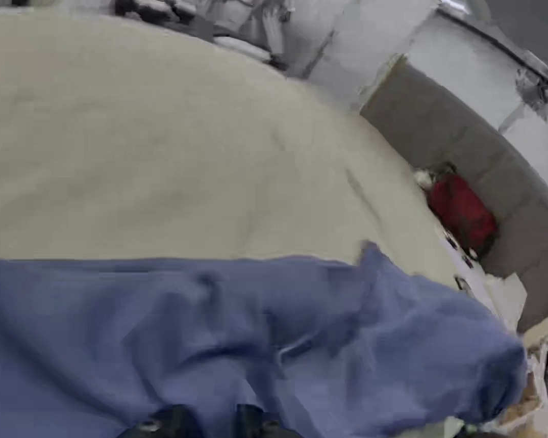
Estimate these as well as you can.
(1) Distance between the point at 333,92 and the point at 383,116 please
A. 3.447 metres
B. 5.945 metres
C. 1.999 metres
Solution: C. 1.999 metres
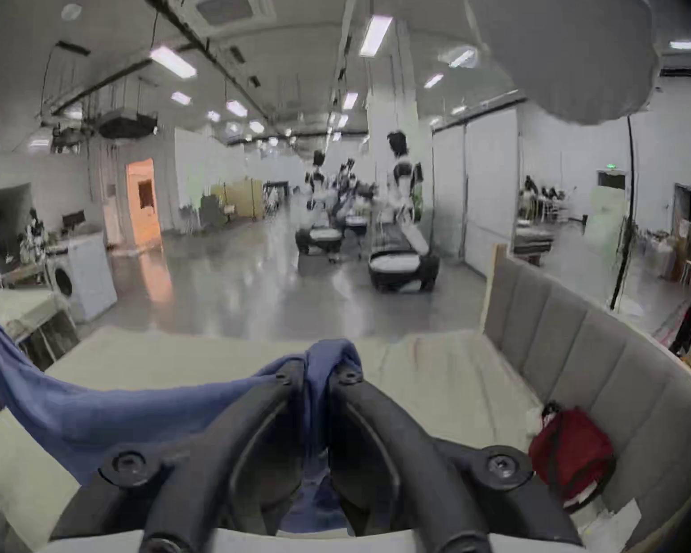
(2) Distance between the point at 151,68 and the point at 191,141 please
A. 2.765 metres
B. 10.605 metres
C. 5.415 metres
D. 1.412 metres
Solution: A. 2.765 metres
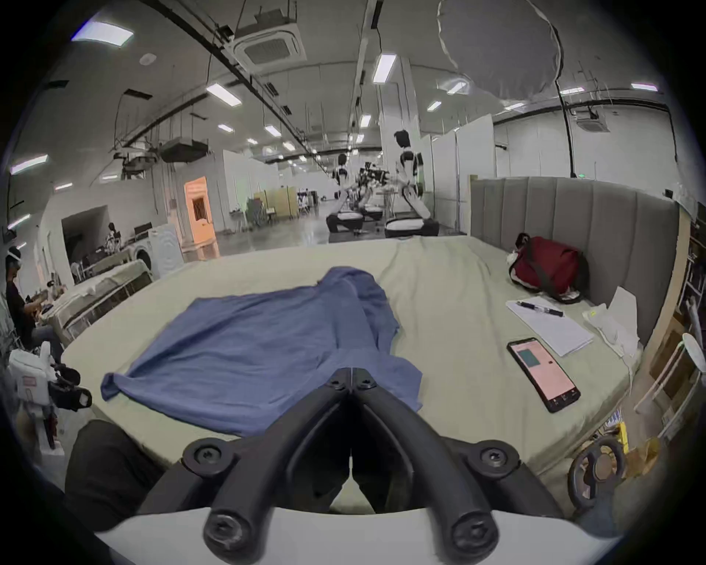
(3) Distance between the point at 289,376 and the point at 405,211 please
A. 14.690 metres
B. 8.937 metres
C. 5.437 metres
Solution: C. 5.437 metres
